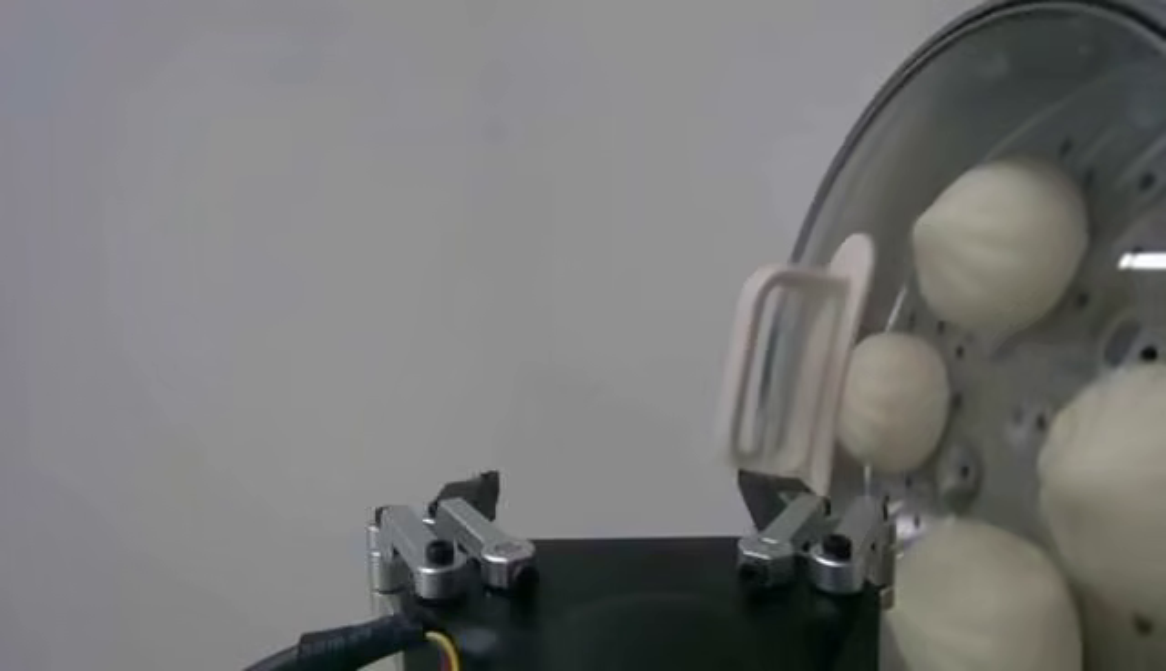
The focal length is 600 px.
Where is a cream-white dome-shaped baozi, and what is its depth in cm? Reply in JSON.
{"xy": [1002, 228], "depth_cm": 25.2}
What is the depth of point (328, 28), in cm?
55.6
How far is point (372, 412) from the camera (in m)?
0.592
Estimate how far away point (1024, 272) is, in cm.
25.0
